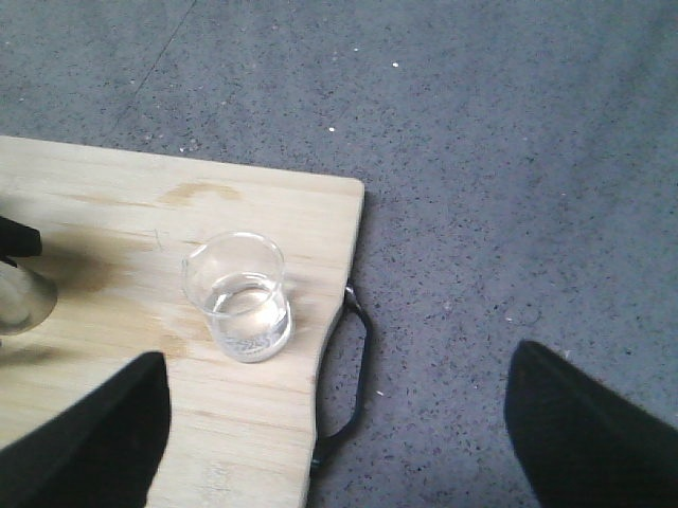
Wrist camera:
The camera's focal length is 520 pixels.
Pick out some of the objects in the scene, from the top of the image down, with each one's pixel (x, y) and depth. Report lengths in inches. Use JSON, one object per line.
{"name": "wooden board", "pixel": [117, 228], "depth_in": 13.4}
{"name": "clear glass cup", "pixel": [235, 279], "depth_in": 10.9}
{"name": "black strap", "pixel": [325, 447], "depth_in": 10.5}

